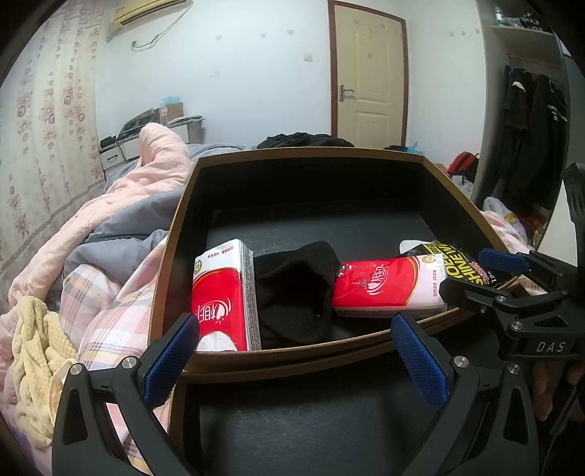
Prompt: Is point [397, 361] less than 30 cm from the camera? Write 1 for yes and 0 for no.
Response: 1

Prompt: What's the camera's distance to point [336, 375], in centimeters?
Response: 16.1 cm

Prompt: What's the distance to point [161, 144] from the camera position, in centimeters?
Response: 44.1 cm

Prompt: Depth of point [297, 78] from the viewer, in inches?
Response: 69.7 in

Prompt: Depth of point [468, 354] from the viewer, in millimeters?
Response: 159 mm

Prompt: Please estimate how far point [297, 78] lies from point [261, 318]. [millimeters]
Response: 2362 mm

